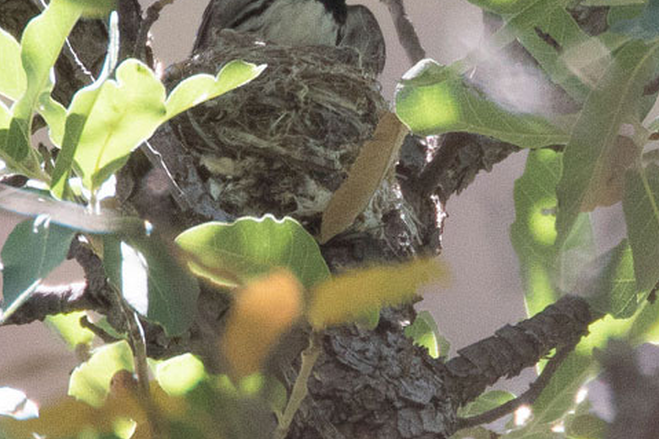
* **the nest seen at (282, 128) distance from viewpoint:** 0.540 meters.
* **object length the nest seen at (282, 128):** 0.076 meters.
